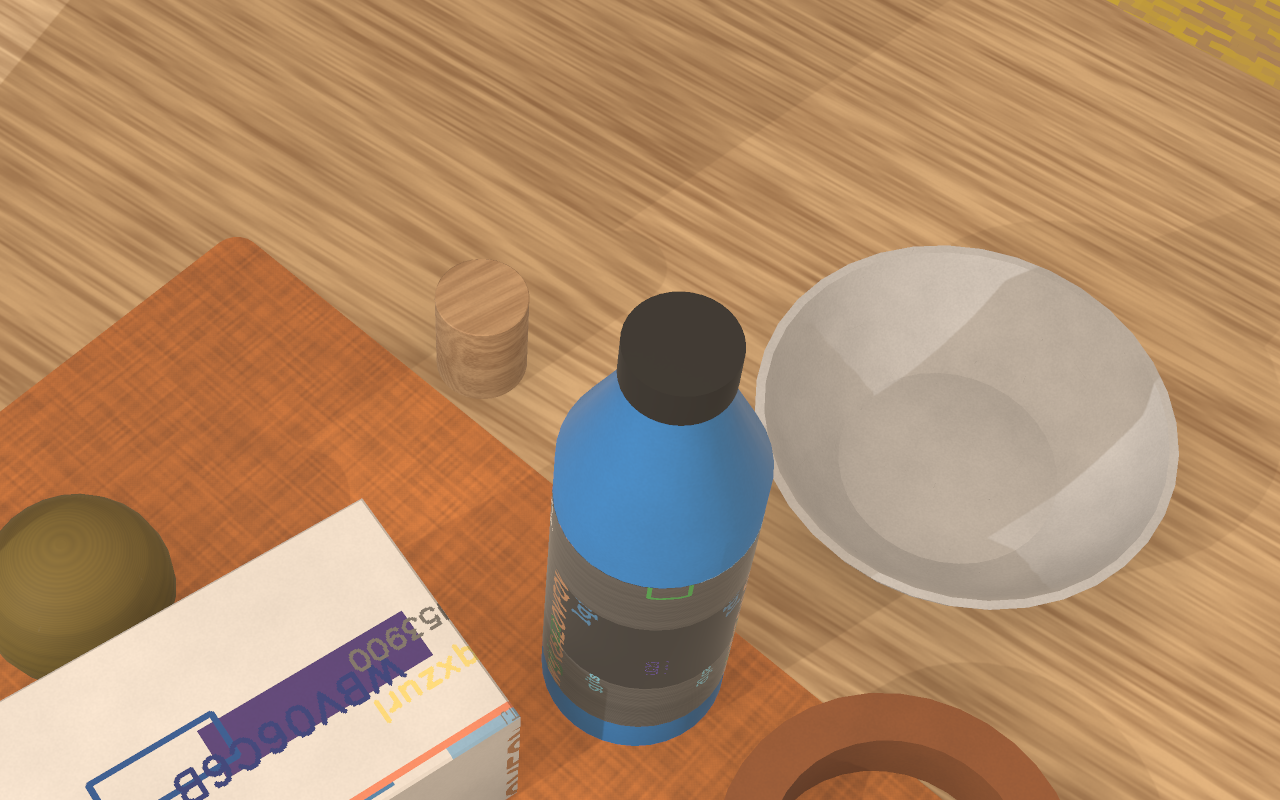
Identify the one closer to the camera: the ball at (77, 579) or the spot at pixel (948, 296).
The ball at (77, 579).
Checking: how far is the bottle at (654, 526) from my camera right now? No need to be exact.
494 millimeters.
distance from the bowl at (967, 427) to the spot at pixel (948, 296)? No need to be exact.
46 millimeters.
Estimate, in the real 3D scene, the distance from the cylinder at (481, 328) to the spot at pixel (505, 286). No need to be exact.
18 millimeters.
